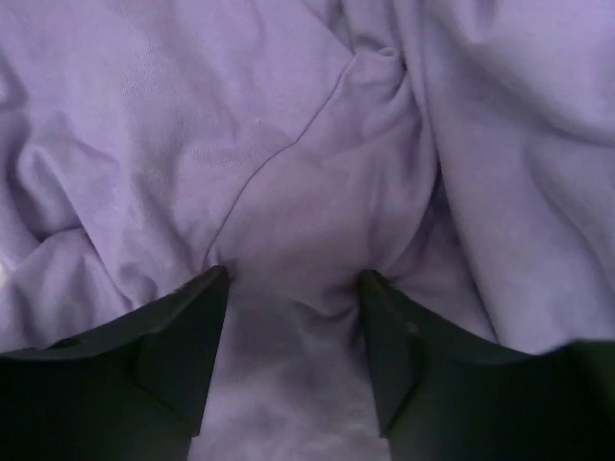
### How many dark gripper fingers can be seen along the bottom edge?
Two

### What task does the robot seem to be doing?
Grasping or handling cloth

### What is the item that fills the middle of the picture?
It is a crumpled piece of soft purple fabric, possibly a garment.

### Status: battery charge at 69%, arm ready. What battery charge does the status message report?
69%

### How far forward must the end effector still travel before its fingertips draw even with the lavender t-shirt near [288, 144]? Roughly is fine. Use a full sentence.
In the pointing direction, the distance still to close between the jaws and the lavender t-shirt near [288, 144] is 3 centimetres.

